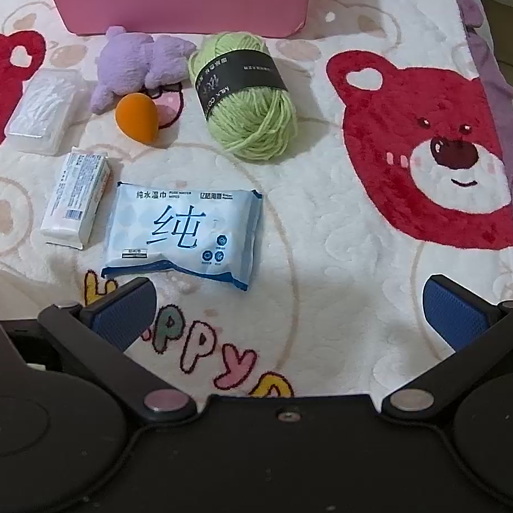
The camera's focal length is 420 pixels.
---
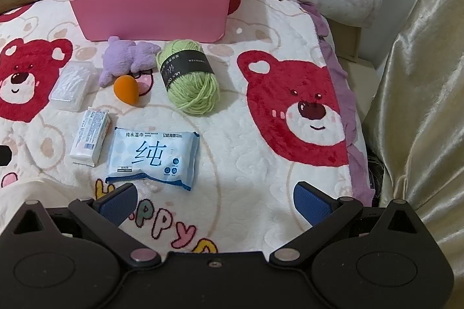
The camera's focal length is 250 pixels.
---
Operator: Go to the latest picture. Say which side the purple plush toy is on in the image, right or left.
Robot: left
